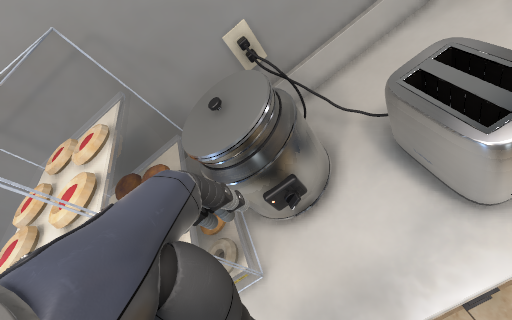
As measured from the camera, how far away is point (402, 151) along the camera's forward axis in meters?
0.538

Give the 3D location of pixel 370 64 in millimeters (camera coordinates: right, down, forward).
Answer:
(336, -280, 720)

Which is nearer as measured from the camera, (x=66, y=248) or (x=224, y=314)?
(x=66, y=248)

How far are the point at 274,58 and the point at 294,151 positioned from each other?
365 millimetres

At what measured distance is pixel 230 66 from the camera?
0.683m

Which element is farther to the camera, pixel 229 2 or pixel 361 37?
pixel 361 37

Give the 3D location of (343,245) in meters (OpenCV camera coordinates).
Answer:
(0.180, 0.176, 0.505)

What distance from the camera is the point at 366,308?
43.1 centimetres

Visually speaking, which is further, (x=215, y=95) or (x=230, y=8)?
(x=230, y=8)

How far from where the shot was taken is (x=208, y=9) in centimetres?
58.0

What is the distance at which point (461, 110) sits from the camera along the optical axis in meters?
0.392

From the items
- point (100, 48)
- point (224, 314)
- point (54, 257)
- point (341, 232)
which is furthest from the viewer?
point (100, 48)

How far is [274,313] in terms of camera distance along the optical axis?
1.676ft

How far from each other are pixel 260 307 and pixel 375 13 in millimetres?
820

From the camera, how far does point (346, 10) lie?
0.683m

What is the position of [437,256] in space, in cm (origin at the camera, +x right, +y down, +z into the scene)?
(30.7, 16.3, 41.5)

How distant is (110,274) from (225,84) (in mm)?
496

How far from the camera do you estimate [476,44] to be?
0.382 metres

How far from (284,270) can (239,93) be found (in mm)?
392

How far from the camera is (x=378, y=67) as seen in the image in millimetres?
698

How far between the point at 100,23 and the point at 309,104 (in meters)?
0.574

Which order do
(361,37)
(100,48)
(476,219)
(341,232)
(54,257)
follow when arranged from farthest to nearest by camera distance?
(361,37)
(100,48)
(341,232)
(476,219)
(54,257)

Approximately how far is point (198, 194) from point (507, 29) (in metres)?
0.790
